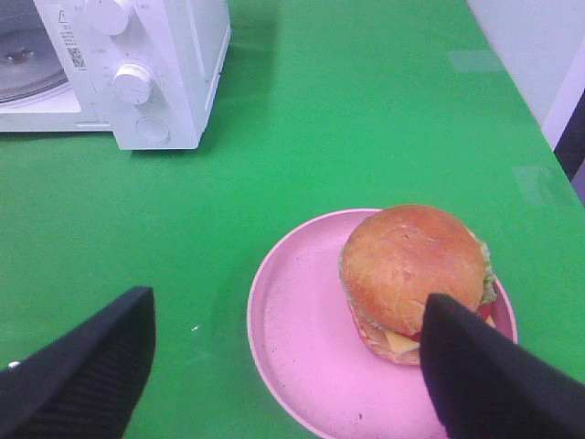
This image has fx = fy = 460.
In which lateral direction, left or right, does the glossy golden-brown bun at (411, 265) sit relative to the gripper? Right.
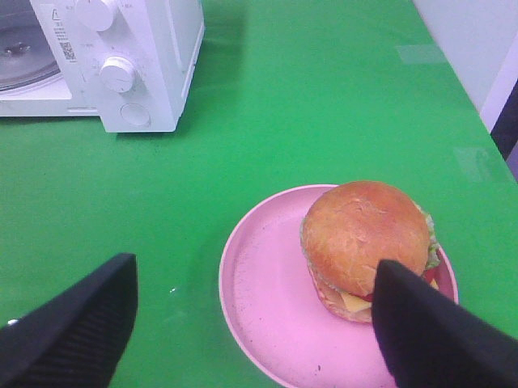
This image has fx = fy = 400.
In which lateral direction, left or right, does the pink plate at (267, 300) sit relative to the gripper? Right.
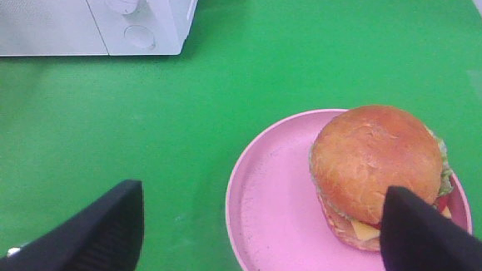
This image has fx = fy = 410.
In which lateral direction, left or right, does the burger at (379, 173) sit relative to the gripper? Right.
